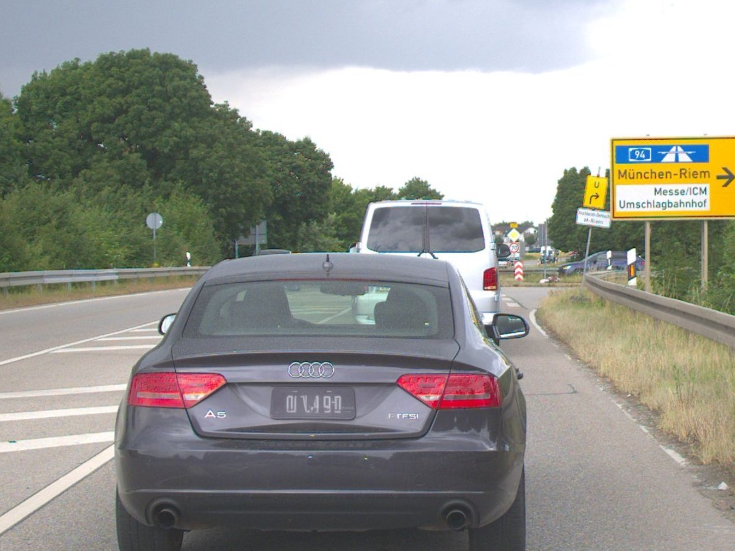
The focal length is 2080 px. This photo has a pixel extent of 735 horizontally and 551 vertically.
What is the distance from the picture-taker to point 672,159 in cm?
3732

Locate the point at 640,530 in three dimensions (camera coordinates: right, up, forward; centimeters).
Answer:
(140, -130, 1062)

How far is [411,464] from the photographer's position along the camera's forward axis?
27.0 ft

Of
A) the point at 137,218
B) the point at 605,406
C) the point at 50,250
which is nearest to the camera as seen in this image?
the point at 605,406

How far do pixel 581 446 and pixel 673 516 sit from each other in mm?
3650

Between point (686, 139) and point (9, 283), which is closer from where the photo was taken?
point (686, 139)

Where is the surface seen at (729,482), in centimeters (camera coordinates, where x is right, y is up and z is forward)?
(218, -124, 1247)

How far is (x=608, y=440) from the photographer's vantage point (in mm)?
15221

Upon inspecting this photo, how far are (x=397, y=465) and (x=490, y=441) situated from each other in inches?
16.3

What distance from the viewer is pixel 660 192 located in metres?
37.4

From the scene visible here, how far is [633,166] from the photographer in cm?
3741

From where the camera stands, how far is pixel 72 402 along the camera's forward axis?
18508 mm

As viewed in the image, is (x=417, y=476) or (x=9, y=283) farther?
(x=9, y=283)

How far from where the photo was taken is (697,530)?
1058 centimetres

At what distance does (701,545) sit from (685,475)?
2961 mm

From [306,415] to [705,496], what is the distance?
13.8 feet

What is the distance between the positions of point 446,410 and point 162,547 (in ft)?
4.94

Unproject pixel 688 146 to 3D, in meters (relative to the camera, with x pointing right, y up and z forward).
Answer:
(5.78, 2.31, 37.28)

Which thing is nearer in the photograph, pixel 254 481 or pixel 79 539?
pixel 254 481

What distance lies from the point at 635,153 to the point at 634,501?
2607 centimetres

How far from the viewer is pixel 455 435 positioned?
8.37 meters

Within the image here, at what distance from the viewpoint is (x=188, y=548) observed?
9.39 metres

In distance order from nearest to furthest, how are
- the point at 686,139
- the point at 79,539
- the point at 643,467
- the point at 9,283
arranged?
the point at 79,539 < the point at 643,467 < the point at 686,139 < the point at 9,283
